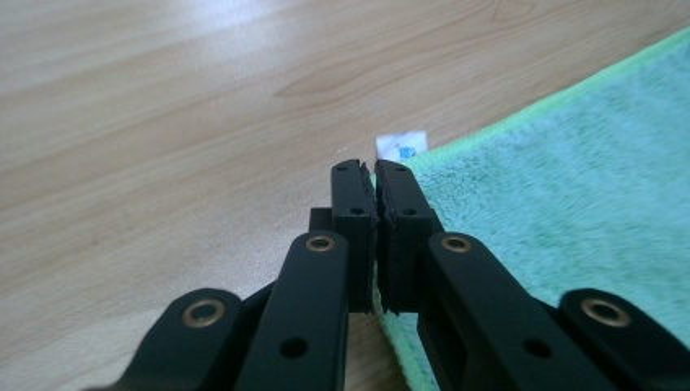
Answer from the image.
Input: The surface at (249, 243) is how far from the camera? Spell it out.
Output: five inches
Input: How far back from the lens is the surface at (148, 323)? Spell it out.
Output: four inches
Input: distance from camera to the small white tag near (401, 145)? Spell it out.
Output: six inches
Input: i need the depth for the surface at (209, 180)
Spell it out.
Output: five inches
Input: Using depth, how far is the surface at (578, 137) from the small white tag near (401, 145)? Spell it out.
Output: three inches
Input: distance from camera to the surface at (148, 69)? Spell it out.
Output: six inches
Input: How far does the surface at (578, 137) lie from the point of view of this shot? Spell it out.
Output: six inches
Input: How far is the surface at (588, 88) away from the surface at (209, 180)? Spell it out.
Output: seven inches
